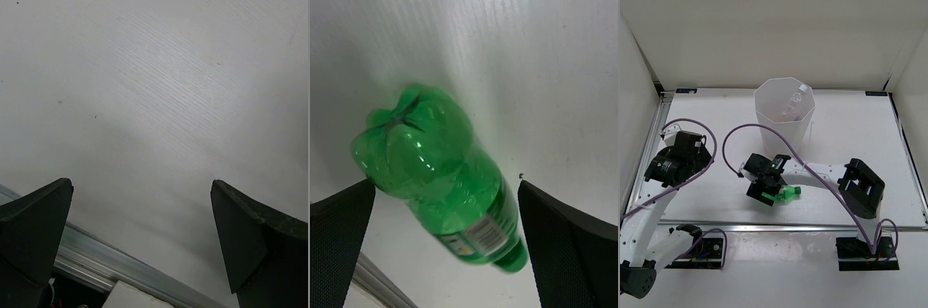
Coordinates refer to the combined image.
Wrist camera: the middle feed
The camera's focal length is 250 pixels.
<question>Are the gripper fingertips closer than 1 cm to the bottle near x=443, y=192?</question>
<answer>no</answer>
